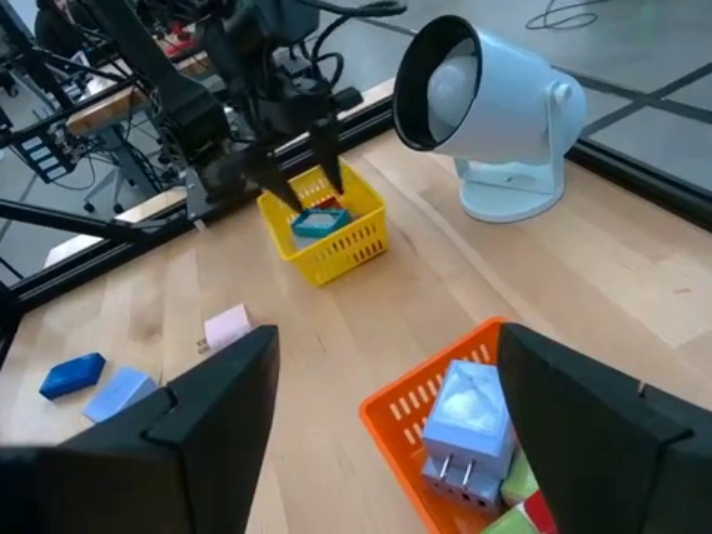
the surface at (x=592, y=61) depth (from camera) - 2.449 metres
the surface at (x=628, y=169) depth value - 0.438 metres
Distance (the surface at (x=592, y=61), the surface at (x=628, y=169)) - 2.426 metres
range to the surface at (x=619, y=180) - 0.447 metres
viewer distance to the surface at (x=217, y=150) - 0.654 metres
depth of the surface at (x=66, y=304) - 0.660 metres
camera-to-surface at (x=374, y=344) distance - 0.409 metres
